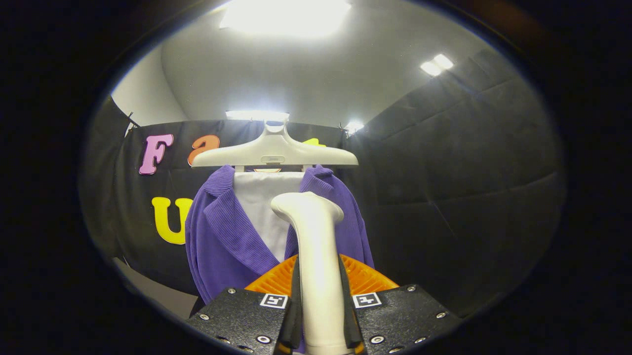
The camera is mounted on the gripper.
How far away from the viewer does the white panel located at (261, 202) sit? Approximately 286 millimetres.
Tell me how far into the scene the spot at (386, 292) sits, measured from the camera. Approximately 58 millimetres.
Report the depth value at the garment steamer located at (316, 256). Approximately 109 millimetres.
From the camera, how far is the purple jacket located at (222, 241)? Approximately 214 millimetres.
